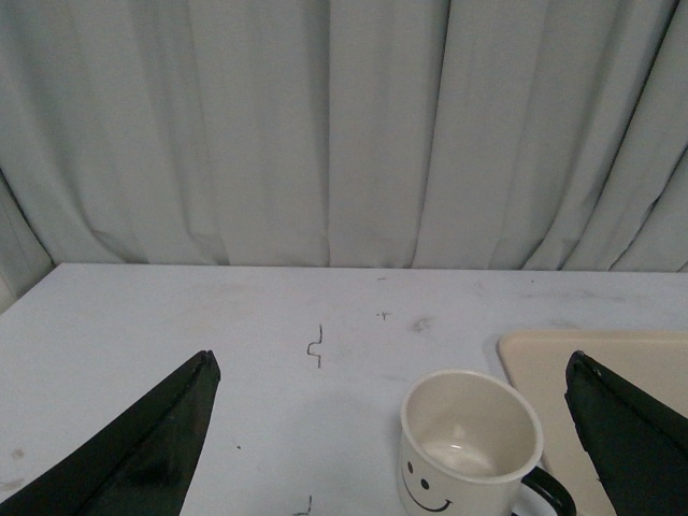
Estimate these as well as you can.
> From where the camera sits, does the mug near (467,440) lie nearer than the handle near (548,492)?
nope
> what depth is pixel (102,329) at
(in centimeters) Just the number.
50.3
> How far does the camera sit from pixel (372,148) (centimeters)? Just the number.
49.0
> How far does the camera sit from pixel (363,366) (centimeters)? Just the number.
45.4
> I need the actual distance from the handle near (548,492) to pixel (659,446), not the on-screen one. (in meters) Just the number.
0.239
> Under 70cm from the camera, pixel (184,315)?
yep
